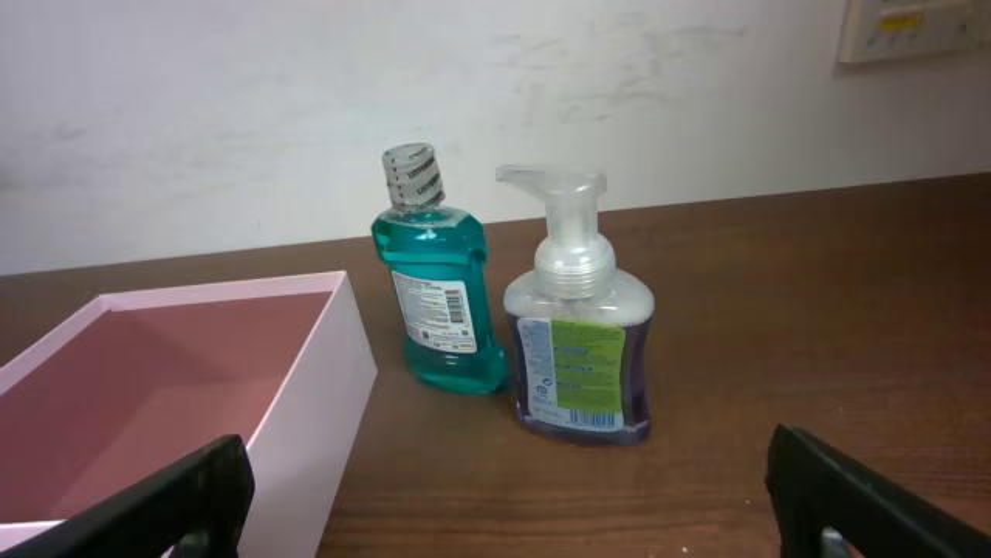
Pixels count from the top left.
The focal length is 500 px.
Q1. Using pixel coordinates with the origin at the top-left corner, does the small white bottle at pixel x=579, y=304 have a smaller x value than the teal bottle at pixel x=428, y=234?
A1. no

Q2. Suppose the robot spins its wrist half a turn around the camera's viewing axis. Would the small white bottle at pixel x=579, y=304 then appear right or left of the teal bottle at pixel x=428, y=234?
A2. left

